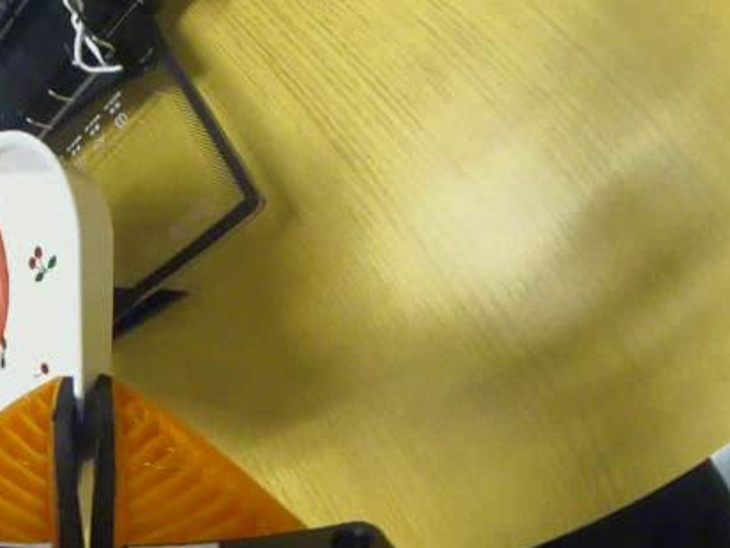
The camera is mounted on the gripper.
| depth to the wooden table @ x=545, y=34 | 20.9 centimetres |
| pixel x=149, y=179-pixel x=75, y=271 closer to camera | pixel x=75, y=271 |
| pixel x=442, y=299 observed depth | 23.3 centimetres |
| depth reading for pixel x=266, y=82 | 25.6 centimetres |
| pixel x=227, y=16 observed depth | 25.9 centimetres |
| pixel x=441, y=108 distance from viewpoint | 23.0 centimetres |
